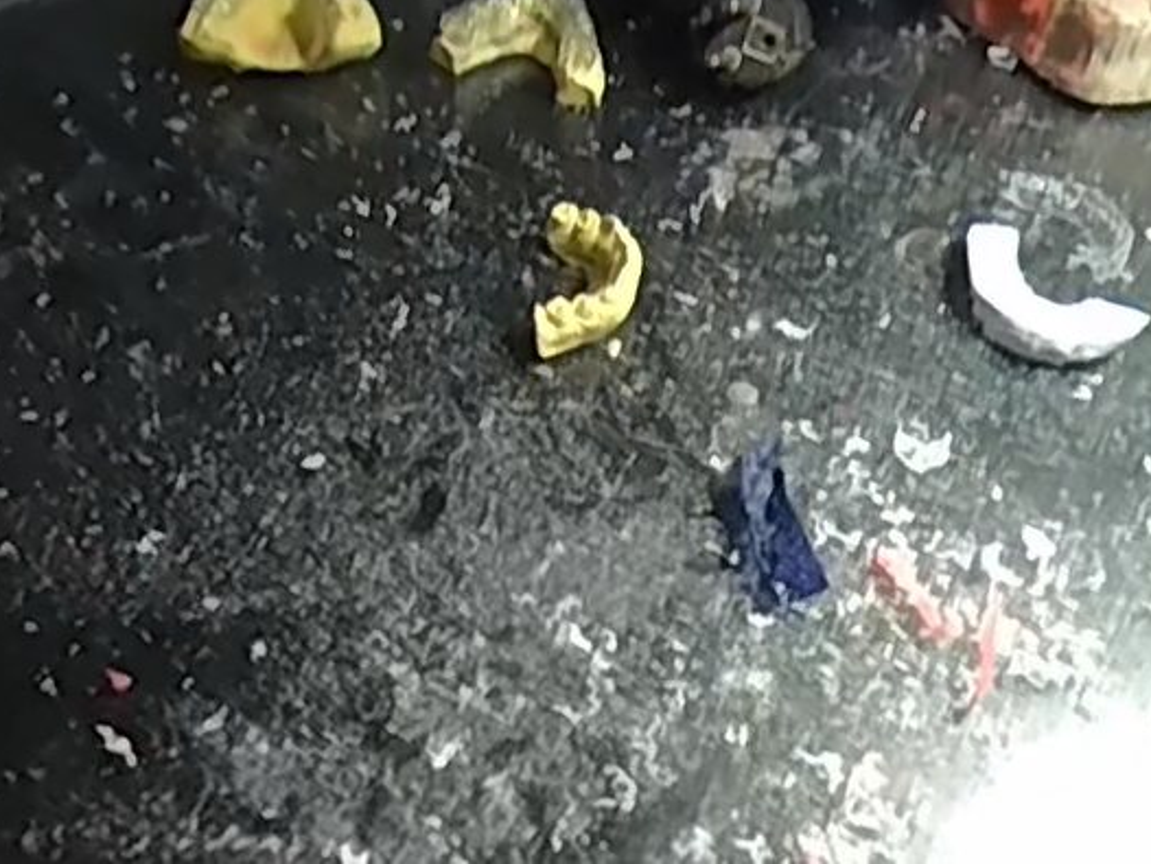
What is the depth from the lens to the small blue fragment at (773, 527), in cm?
32.4
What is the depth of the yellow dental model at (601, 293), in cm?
36.9
